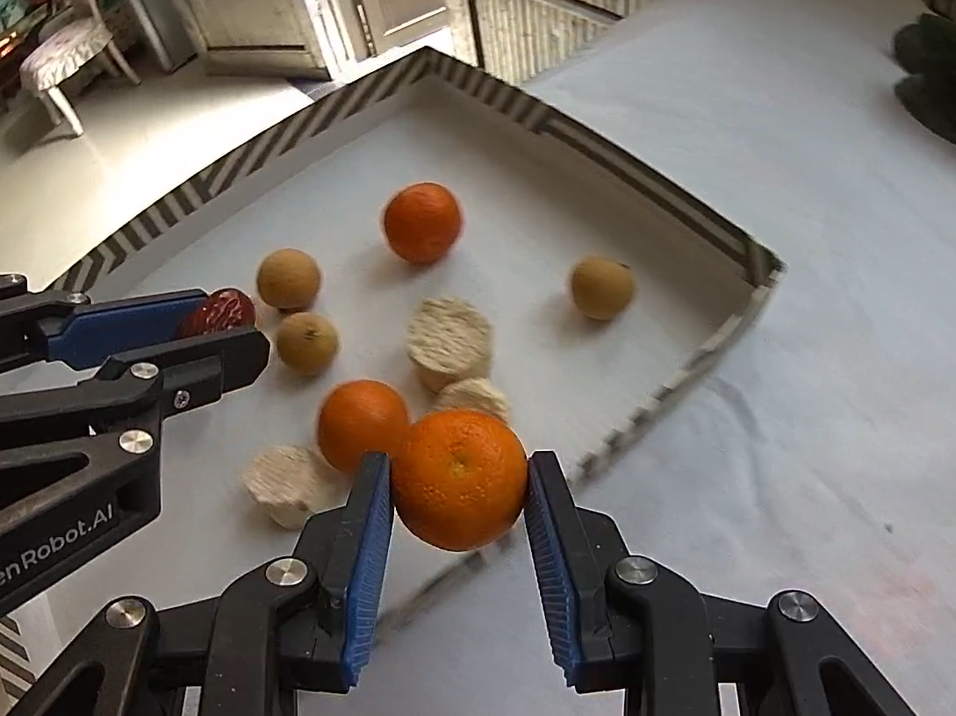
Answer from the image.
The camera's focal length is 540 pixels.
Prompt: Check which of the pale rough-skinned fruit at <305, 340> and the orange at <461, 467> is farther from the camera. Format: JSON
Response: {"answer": "pale rough-skinned fruit"}

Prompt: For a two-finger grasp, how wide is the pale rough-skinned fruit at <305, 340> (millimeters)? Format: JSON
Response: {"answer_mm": 24}

